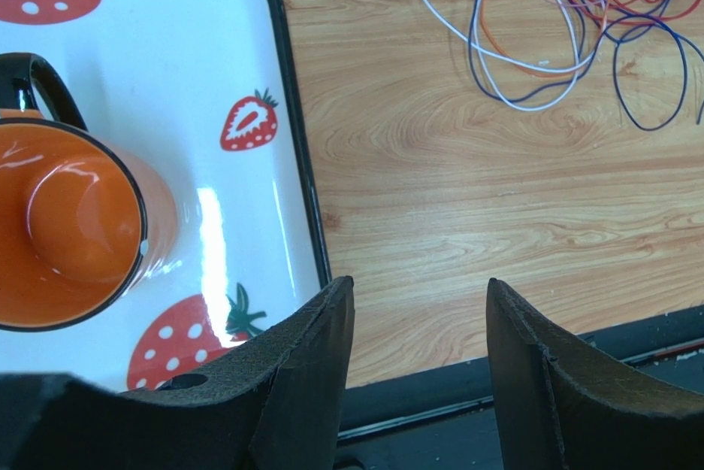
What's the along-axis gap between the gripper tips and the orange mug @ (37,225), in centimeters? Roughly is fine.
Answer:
9 cm.
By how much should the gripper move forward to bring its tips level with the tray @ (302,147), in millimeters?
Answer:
153 mm.
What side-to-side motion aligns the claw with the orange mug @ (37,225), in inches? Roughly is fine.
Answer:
Left 8 in.
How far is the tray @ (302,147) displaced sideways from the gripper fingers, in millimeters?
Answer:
Left 76 mm.
